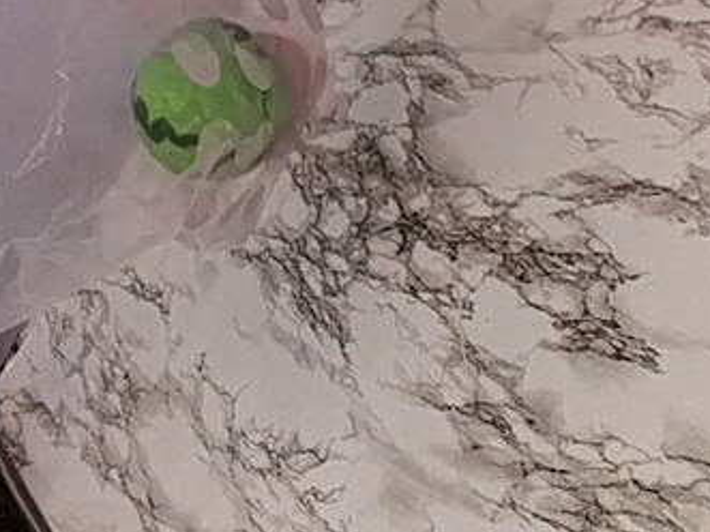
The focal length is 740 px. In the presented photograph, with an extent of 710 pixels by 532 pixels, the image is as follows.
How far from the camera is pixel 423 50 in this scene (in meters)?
0.549

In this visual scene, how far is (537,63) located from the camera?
48.5cm

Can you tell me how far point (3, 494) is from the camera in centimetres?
64.6

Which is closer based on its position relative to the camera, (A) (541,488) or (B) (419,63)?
(A) (541,488)

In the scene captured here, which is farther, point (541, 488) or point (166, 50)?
point (541, 488)

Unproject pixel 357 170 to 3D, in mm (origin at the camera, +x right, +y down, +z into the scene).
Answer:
(1, -70, 543)

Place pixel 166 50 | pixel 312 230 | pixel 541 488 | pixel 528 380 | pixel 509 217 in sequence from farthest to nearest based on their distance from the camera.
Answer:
pixel 312 230
pixel 509 217
pixel 528 380
pixel 541 488
pixel 166 50

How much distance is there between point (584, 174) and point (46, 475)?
530 millimetres

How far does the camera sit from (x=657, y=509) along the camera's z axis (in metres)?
0.344

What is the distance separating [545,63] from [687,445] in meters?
0.272

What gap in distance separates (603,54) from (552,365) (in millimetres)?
211

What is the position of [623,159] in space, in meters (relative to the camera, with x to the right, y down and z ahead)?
(0.161, -0.064, 0.424)

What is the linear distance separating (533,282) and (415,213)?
104mm

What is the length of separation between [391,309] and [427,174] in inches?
3.82

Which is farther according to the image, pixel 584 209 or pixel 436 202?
pixel 436 202

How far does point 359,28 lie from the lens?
601 millimetres

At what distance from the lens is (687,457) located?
0.345 metres

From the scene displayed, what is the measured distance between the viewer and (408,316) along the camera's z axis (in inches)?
18.55

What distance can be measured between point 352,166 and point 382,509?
248 millimetres

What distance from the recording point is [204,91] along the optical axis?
332mm

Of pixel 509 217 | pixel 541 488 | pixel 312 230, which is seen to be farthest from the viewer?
pixel 312 230

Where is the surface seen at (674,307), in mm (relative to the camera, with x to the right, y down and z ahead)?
(173, 24, 376)

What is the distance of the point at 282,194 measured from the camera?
57.7 centimetres
